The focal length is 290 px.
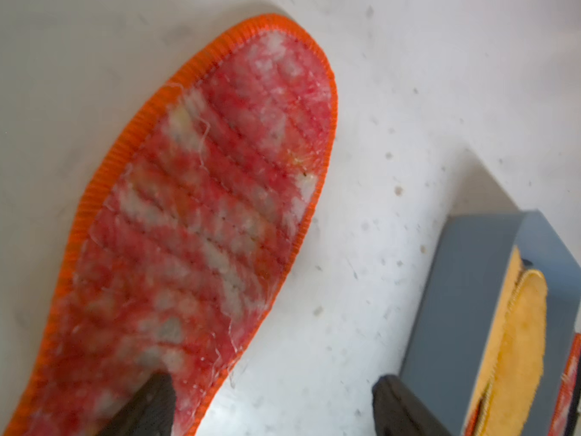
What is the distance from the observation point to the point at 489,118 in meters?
0.21

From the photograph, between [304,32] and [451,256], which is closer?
[304,32]

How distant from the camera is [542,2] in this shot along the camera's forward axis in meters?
0.24

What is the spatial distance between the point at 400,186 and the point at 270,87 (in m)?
0.10

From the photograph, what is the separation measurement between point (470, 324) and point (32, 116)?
205 mm

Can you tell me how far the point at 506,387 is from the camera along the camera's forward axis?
238mm

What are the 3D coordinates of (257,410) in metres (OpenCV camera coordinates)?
(-0.015, 0.079, 0.123)

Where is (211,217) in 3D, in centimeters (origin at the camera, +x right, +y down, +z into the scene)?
(-2.7, 0.0, 9.5)

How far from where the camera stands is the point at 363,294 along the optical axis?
15.5cm

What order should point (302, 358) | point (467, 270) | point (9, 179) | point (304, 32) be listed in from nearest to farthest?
1. point (9, 179)
2. point (304, 32)
3. point (302, 358)
4. point (467, 270)

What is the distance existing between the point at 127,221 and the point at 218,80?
50 mm

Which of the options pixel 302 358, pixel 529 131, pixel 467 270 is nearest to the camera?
pixel 302 358

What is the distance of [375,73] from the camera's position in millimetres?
142

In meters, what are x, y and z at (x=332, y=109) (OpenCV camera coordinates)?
(0.017, -0.042, 0.123)

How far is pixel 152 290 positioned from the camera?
8.6 cm

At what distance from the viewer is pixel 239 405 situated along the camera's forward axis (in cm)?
11.7

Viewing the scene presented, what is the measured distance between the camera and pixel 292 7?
4.41 inches

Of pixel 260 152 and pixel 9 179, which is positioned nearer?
pixel 9 179

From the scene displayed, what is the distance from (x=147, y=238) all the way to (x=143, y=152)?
0.02 m

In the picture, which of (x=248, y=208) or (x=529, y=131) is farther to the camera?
(x=529, y=131)

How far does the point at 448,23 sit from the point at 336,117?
0.11 m

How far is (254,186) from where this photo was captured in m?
0.10

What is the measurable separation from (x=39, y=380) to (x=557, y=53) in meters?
0.41
